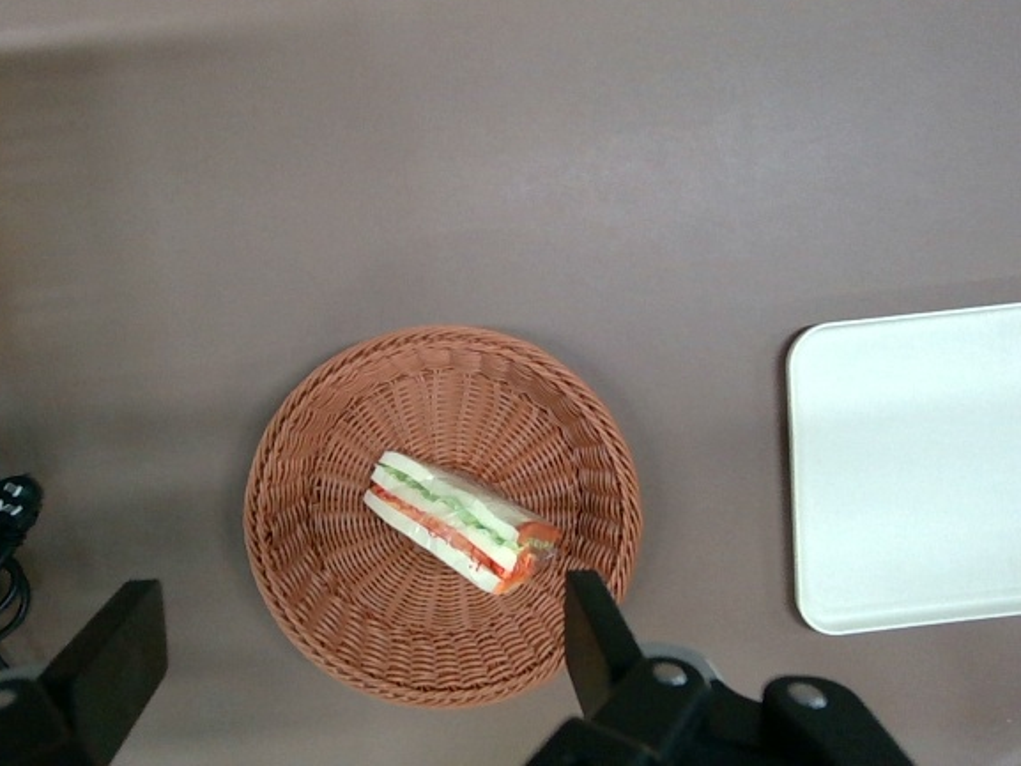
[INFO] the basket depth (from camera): 53.3 centimetres
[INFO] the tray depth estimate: 56.4 centimetres
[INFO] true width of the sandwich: 5.6 centimetres
